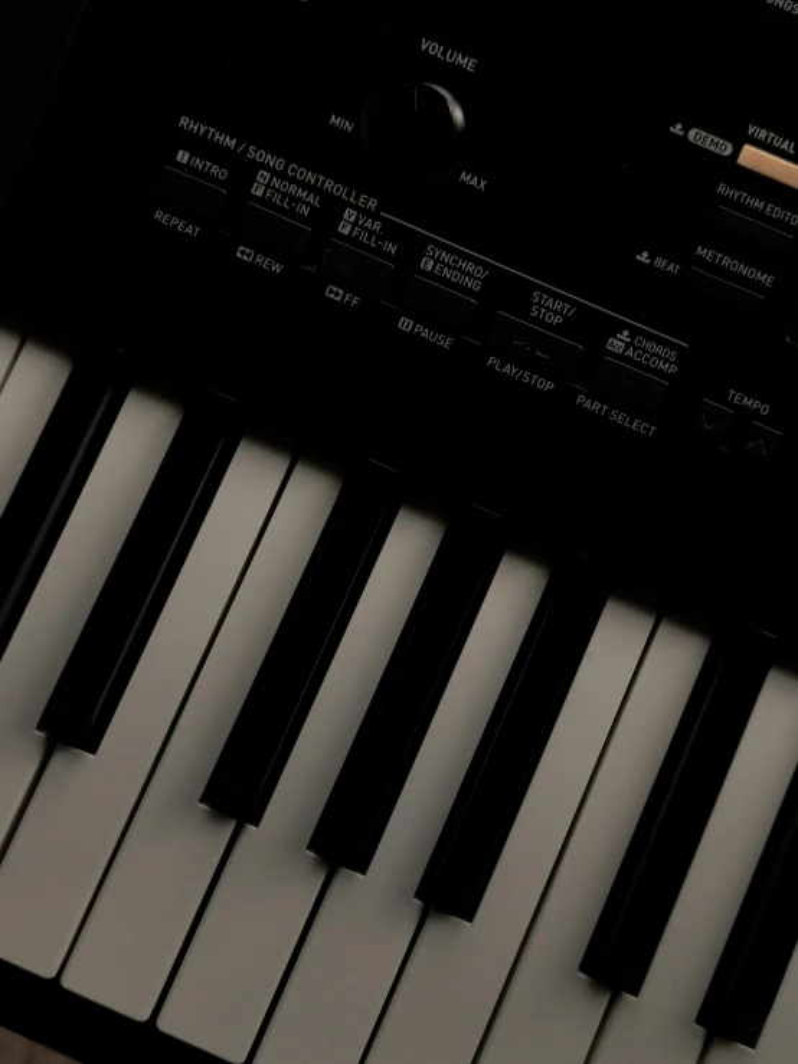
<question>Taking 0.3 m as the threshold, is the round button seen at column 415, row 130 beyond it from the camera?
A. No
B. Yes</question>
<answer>B</answer>
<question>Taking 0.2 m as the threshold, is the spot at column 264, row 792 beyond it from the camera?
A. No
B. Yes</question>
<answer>B</answer>
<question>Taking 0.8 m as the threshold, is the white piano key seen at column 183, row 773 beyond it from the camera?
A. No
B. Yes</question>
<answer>A</answer>
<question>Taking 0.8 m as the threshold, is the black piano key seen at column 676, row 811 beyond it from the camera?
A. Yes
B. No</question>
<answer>B</answer>
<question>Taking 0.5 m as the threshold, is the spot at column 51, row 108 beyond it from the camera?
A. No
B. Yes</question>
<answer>A</answer>
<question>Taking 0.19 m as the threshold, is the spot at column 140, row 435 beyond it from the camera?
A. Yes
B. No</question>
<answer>A</answer>
